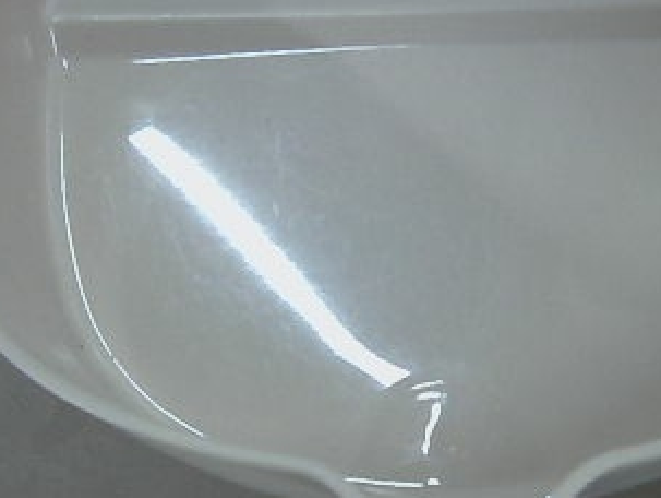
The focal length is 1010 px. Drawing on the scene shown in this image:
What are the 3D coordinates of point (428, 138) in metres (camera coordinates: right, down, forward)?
(0.024, -0.027, 0.248)

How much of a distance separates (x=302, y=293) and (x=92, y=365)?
49 mm

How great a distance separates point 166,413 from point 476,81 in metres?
0.110

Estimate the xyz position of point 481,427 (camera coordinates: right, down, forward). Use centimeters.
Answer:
(3.3, 3.9, 21.7)

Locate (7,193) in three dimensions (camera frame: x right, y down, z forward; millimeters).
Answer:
(-72, -12, 234)

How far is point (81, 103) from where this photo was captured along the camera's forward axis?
261 mm

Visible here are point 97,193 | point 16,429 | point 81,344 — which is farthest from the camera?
point 16,429

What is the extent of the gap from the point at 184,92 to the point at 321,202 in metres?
0.047

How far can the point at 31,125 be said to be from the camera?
9.92 inches

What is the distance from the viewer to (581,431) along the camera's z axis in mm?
214

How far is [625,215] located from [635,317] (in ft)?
0.084

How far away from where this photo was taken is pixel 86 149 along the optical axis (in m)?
0.255

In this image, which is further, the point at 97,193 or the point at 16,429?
the point at 16,429

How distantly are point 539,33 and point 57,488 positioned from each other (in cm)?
39.5

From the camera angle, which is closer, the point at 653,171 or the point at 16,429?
the point at 653,171

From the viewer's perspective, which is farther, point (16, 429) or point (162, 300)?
point (16, 429)

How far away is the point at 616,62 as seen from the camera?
253 mm

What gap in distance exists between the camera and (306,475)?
0.534 ft

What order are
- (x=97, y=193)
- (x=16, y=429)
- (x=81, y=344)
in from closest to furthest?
1. (x=81, y=344)
2. (x=97, y=193)
3. (x=16, y=429)

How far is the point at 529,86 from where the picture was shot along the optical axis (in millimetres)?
252

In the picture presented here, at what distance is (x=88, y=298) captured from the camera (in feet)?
0.781

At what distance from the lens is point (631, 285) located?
229mm
